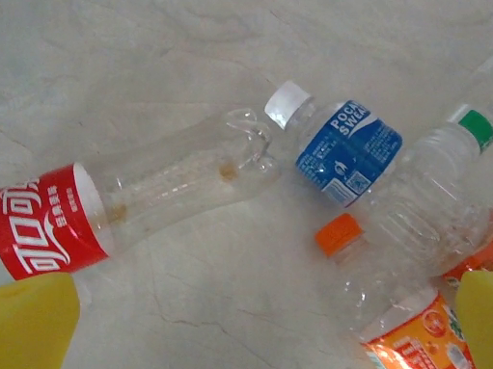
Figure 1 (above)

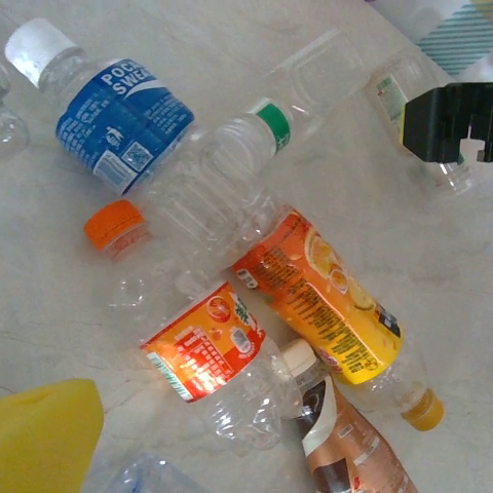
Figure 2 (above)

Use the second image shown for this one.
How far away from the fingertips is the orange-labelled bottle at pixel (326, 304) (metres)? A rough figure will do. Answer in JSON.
{"answer_m": 0.16}

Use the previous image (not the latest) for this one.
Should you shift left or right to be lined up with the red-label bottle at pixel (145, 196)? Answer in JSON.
{"answer": "left"}

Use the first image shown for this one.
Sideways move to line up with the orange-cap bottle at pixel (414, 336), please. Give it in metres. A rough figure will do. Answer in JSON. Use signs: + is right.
{"right_m": 0.08}

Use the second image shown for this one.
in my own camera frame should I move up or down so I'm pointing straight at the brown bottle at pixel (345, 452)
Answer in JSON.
{"answer": "down"}

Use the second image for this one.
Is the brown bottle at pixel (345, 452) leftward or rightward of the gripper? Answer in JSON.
{"answer": "right"}

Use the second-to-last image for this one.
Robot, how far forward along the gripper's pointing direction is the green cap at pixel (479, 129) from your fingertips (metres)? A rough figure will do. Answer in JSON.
{"answer_m": 0.18}

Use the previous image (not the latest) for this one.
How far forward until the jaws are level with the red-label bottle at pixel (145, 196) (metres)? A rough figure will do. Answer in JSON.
{"answer_m": 0.16}

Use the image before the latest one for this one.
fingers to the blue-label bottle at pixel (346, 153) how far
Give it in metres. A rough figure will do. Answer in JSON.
{"answer_m": 0.16}

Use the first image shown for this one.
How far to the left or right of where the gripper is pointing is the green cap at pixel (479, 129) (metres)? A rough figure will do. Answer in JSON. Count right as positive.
{"right_m": 0.16}

